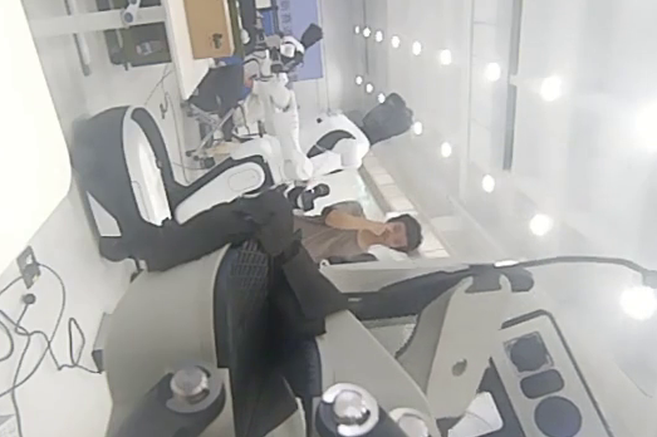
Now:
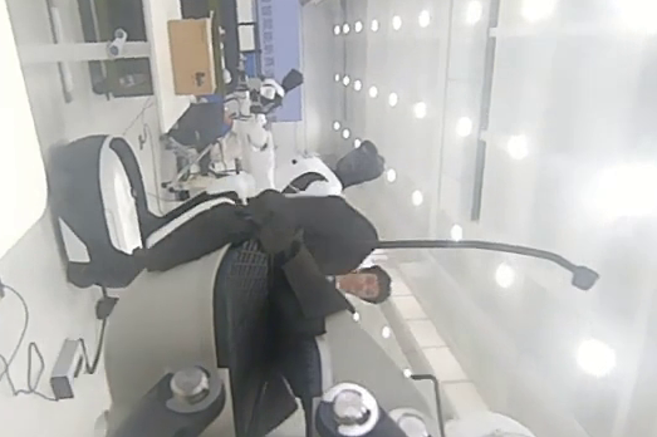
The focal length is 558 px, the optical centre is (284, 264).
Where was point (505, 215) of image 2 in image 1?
[539, 161]
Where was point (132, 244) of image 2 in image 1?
[161, 215]
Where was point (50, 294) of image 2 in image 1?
[85, 269]
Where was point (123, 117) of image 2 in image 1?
[143, 86]
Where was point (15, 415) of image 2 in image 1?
[61, 389]
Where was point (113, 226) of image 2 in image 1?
[141, 198]
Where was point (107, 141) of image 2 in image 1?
[128, 112]
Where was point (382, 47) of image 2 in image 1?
out of view
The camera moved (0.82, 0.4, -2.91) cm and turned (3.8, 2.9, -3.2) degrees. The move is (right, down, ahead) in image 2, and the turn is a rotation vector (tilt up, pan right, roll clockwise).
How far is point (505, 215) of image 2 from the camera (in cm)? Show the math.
Same point in image 1: (539, 161)
Lens distortion: small
Corrected for the turn = (539, 161) rotated by (-3.8, -2.9, 3.2) degrees = (508, 214)
Disparity in x = 508 − 505 = 3 px, too small to triangulate
Depth ≈ 581.1 cm
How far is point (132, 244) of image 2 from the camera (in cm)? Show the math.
Same point in image 1: (161, 215)
Lens distortion: small
Corrected for the turn = (161, 215) rotated by (-3.8, -2.9, 3.2) degrees = (134, 244)
Disparity in x = 134 − 132 = 2 px, too small to triangulate
Depth ≈ 244.4 cm
